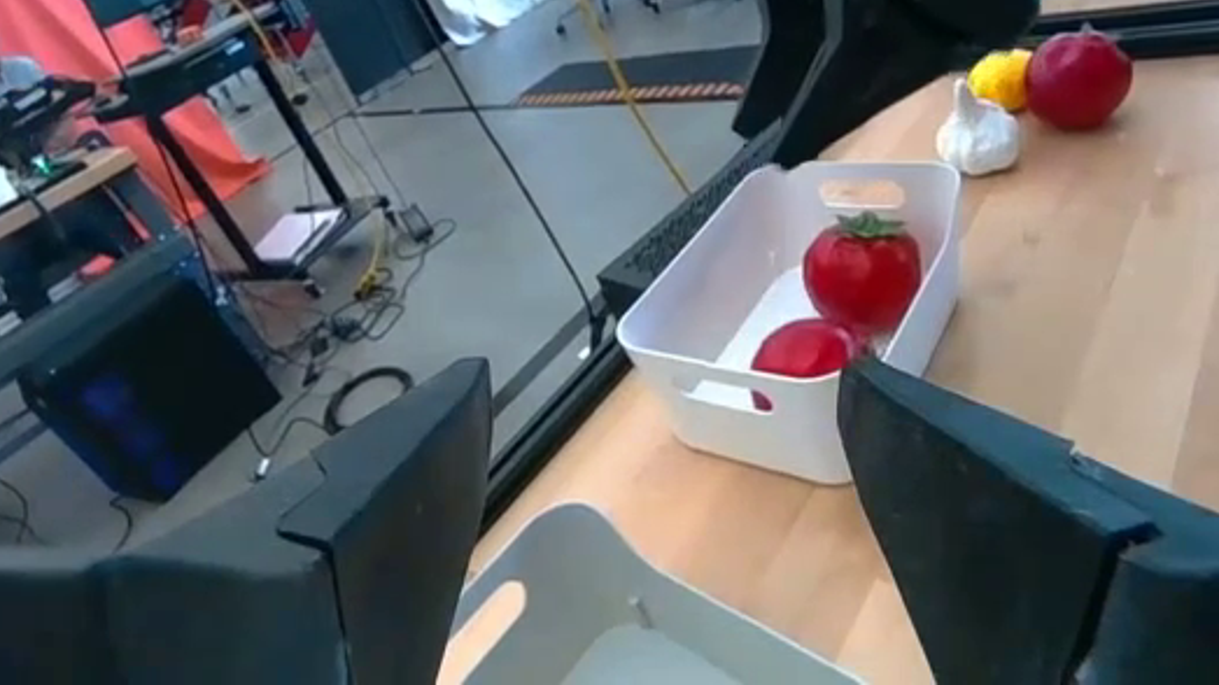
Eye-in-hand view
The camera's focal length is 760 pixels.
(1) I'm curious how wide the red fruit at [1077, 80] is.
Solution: The real-world width of the red fruit at [1077, 80] is close to 0.069 m.
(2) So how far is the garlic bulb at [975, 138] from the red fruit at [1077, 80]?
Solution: The straight-line distance between the garlic bulb at [975, 138] and the red fruit at [1077, 80] is 0.083 m.
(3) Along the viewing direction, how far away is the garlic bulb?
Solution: Relative to the camera, the garlic bulb sits at a depth of 0.554 m.
